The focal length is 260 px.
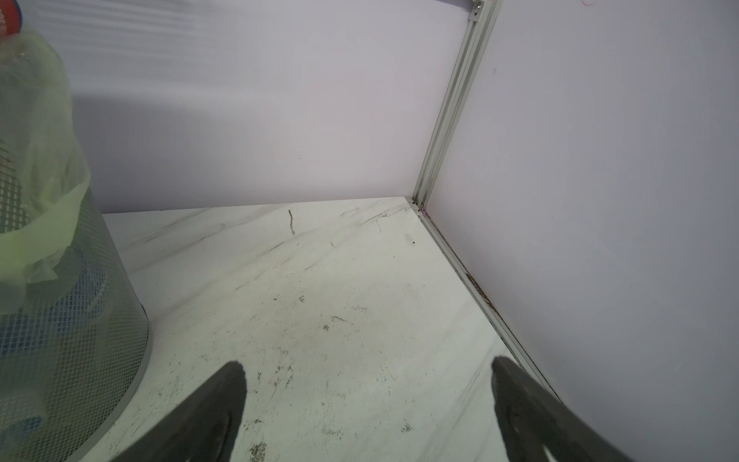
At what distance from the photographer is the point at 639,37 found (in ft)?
0.918

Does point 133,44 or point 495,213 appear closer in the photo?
point 133,44

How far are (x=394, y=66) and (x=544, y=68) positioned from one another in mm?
232

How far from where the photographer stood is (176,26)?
0.345 m

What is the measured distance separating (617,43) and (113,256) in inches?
22.42

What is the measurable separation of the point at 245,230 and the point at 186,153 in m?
0.156

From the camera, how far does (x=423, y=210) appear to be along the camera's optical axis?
2.239ft

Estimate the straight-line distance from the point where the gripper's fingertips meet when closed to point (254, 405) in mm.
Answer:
259

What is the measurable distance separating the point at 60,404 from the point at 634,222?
567 millimetres

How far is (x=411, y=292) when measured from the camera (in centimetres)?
43.4

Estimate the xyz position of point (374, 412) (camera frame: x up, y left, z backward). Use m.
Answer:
(-0.201, -0.011, -0.298)

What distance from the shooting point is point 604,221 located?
32.4 centimetres

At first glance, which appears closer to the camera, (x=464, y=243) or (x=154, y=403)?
(x=154, y=403)

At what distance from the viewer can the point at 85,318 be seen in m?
0.201

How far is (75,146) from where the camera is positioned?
0.162 metres

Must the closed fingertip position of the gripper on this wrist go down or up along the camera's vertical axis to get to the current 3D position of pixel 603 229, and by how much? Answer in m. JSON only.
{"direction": "up", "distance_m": 0.046}

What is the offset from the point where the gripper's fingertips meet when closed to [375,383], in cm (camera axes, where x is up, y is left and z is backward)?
(-13.2, -1.3, -22.6)

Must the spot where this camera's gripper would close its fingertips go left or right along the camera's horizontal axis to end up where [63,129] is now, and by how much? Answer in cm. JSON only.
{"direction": "left", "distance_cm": 17.5}

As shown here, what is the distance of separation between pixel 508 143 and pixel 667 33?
19.6cm

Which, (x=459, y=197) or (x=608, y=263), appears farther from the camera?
(x=459, y=197)

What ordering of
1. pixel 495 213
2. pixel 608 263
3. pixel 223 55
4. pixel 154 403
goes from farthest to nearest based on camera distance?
pixel 495 213
pixel 223 55
pixel 608 263
pixel 154 403

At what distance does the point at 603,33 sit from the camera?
30.8 centimetres

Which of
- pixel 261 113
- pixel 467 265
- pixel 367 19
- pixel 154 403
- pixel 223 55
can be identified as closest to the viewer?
pixel 154 403

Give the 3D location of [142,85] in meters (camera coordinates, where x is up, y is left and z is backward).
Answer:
(0.187, 0.320, -0.372)

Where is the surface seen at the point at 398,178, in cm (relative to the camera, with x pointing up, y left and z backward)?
(10.7, -8.2, -62.9)

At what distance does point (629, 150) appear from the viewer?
0.296 metres

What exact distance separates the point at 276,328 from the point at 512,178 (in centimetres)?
43.1
